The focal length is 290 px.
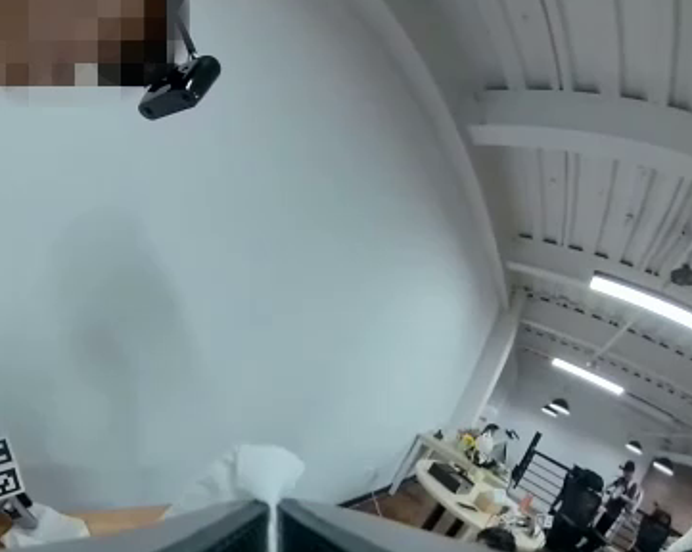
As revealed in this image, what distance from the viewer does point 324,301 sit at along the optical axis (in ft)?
4.07

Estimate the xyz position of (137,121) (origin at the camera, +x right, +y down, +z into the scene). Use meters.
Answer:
(-0.485, -0.425, 0.600)

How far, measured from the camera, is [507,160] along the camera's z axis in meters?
2.15

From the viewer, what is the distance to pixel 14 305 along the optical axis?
0.40 metres

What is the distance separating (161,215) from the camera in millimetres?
688

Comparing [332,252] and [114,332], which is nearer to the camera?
[114,332]

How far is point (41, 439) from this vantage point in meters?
0.43

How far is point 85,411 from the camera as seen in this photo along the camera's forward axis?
0.54 meters

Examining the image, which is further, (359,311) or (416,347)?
(416,347)

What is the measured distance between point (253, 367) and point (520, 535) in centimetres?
175.5

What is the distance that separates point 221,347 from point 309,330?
1.358 ft

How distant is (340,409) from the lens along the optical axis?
152.1 cm

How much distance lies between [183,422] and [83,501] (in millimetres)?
475

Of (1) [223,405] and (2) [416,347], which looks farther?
(2) [416,347]

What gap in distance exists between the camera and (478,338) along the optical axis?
133.37 inches

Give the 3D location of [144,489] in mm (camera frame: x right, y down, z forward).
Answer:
(-717, 756, 683)

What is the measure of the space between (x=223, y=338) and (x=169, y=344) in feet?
0.62
